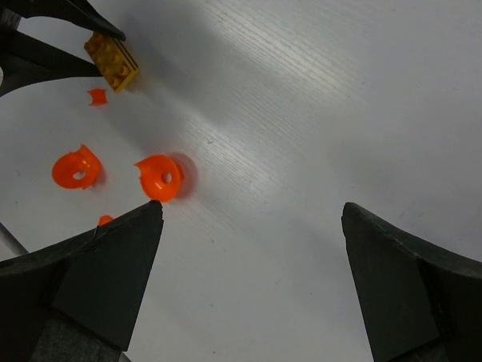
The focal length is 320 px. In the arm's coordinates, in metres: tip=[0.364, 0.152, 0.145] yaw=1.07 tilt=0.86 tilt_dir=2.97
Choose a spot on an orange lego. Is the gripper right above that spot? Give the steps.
Orange lego: pixel (117, 66)
Where the gripper would land: (311, 180)
Error right in the picture: about -0.192 m
Error up in the picture: about 0.108 m
Picture right, in the arm's axes = (cos(yaw), sin(yaw)) = (cos(1.07), sin(1.07)) = (0.480, 0.877)
Picture up, in the arm's axes = (-sin(yaw), cos(yaw)) = (-0.877, 0.480)
Move = error right * picture right + error up * picture up = -0.192 * (0.480, 0.877) + 0.108 * (-0.877, 0.480) = (-0.187, -0.117) m
Target = tip + move = (0.364, 0.152) + (-0.187, -0.117) = (0.177, 0.035) m
Length of the move = sqrt((-0.187)^2 + (-0.117)^2) = 0.221 m
Lined up (within 0.02 m)? 0.221 >= 0.02, so no
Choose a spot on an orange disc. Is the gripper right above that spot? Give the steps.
Orange disc: pixel (75, 170)
Where the gripper would land: (311, 180)
Error right in the picture: about -0.272 m
Error up in the picture: about 0.001 m
Picture right, in the arm's axes = (cos(yaw), sin(yaw)) = (cos(1.07), sin(1.07)) = (0.480, 0.877)
Picture up, in the arm's axes = (-sin(yaw), cos(yaw)) = (-0.877, 0.480)
Move = error right * picture right + error up * picture up = -0.272 * (0.480, 0.877) + 0.001 * (-0.877, 0.480) = (-0.131, -0.238) m
Target = tip + move = (0.364, 0.152) + (-0.131, -0.238) = (0.233, -0.086) m
Length of the move = sqrt((-0.131)^2 + (-0.238)^2) = 0.272 m
Lined up (within 0.02 m)? 0.272 >= 0.02, so no
